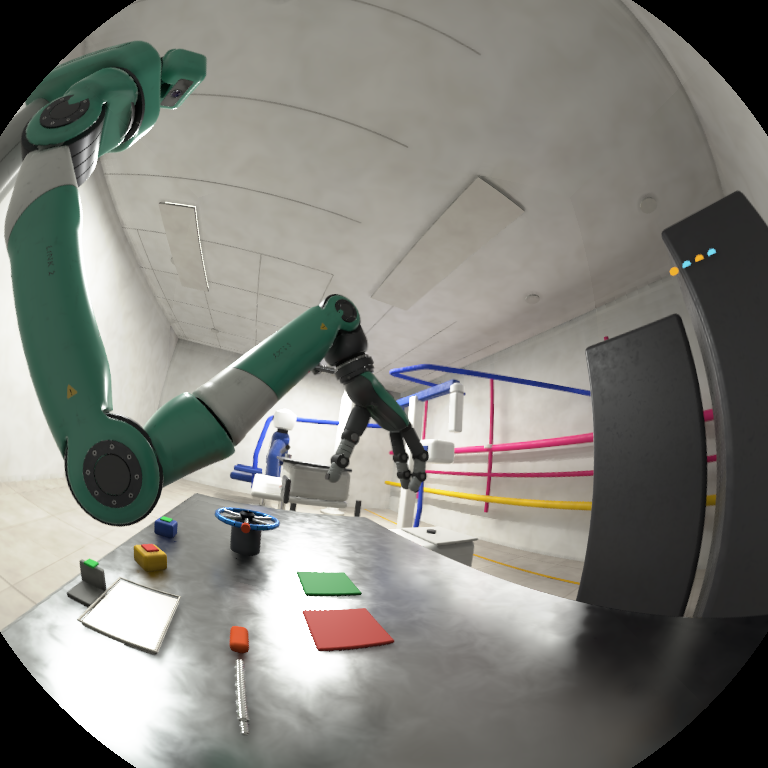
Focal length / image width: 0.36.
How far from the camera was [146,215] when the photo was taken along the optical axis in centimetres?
205.9

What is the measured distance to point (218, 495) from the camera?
183.49 inches

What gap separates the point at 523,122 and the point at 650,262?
7.580 ft

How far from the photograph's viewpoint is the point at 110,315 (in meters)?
2.579

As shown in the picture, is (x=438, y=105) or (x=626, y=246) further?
(x=626, y=246)

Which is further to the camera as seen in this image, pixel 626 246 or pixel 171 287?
pixel 171 287

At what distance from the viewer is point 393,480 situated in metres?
7.417

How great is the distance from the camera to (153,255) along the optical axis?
110.04 inches

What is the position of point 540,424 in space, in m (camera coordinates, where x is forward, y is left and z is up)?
(3.684, -2.371, -0.614)

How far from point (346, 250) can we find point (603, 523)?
133.45 inches

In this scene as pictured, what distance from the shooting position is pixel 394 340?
5.028m

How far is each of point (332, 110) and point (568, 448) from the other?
4525 millimetres

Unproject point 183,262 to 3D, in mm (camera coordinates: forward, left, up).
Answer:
(2989, 2916, 1767)

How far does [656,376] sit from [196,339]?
26.054 feet

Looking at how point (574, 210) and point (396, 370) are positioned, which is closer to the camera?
point (574, 210)

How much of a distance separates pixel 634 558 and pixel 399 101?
3.146 m

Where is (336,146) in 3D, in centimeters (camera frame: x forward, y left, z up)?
(164.1, 38.9, 194.3)

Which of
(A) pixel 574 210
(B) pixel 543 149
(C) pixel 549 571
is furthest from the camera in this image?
(C) pixel 549 571

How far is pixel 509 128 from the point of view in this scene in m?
1.267

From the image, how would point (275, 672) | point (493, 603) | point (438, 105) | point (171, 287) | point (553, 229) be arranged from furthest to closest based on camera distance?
point (171, 287) > point (553, 229) > point (438, 105) > point (493, 603) > point (275, 672)

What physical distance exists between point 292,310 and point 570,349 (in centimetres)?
444.3

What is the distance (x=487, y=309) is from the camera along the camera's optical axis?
145.18 inches

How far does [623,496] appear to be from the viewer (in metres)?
0.962
